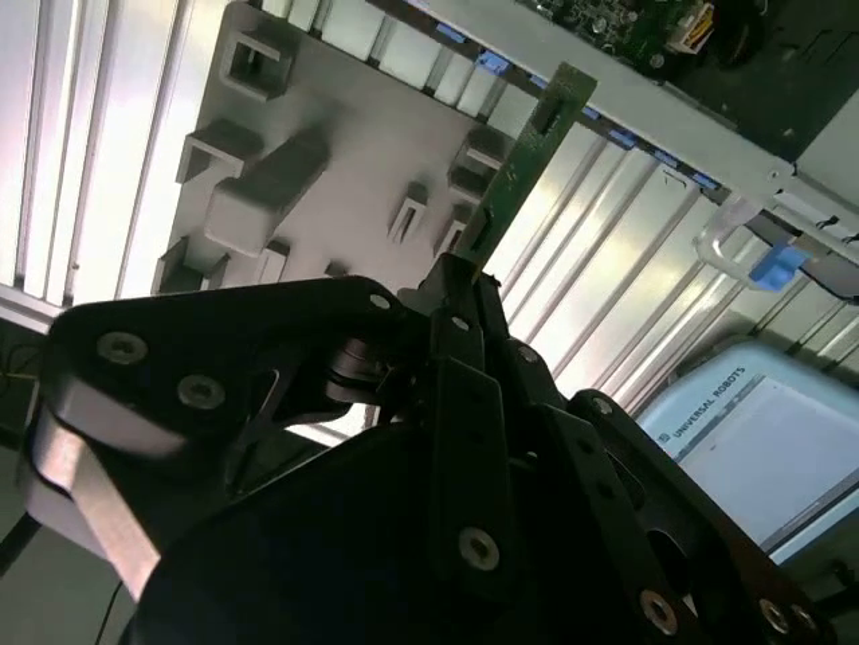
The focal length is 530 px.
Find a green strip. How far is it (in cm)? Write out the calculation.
Location: (571, 88)
Endpoints: (470, 260), (580, 72)
Apparent span = sqrt((580 - 470)**2 + (260 - 72)**2) = 218 px
Real span ~ 6.2 cm
Distance = focal length * real span / apparent span = 530 * 6.2 / 218 = 15.1 cm
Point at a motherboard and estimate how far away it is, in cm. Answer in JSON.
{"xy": [642, 32], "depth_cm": 30.7}
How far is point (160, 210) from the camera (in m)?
0.399
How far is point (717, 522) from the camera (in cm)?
9.8
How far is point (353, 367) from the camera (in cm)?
11.9
